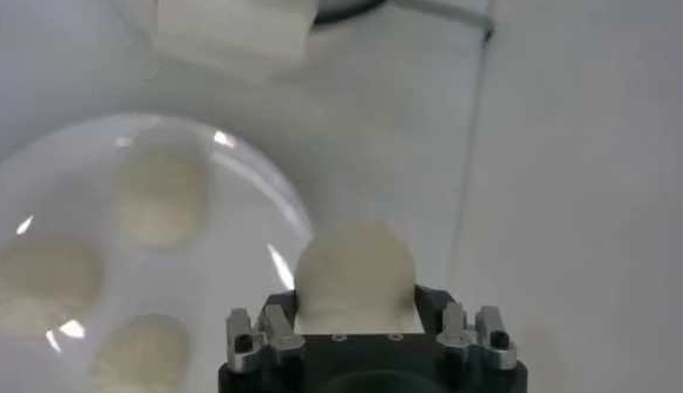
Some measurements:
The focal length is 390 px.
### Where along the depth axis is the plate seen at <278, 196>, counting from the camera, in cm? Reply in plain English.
Its depth is about 40.3 cm.

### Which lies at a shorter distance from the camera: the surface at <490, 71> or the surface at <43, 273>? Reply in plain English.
Should be the surface at <43, 273>.

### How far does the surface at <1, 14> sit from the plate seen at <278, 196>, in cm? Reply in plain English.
Around 27.9 cm, point to point.

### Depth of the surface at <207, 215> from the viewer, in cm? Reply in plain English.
Roughly 38.7 cm from the viewpoint.

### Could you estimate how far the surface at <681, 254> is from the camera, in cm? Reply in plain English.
About 33.4 cm from the camera.

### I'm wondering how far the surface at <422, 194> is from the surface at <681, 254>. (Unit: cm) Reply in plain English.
Somewhere around 25.2 cm.

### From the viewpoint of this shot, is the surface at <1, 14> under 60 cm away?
yes

